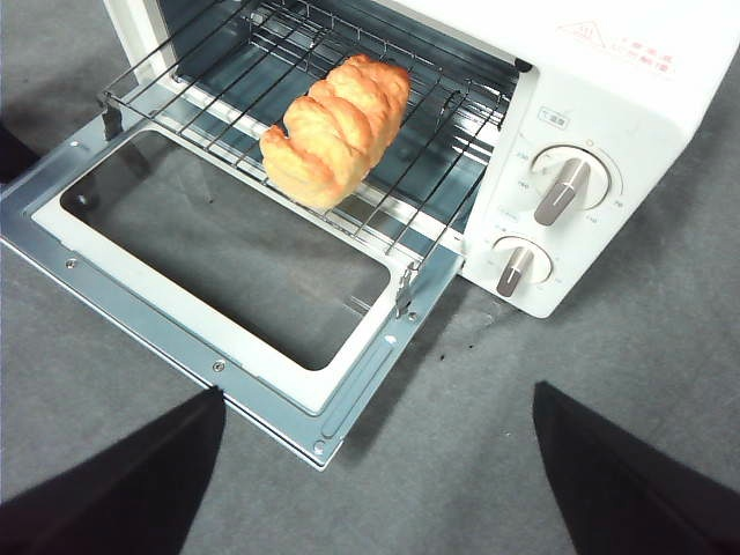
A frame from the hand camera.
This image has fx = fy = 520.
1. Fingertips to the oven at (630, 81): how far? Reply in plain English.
Right now, the oven at (630, 81) is 16.5 centimetres from the gripper tips.
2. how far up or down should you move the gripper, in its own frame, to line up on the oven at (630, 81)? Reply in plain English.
The up/down offset of the oven at (630, 81) from the tool axis, in the gripper frame, is 6.9 centimetres up.
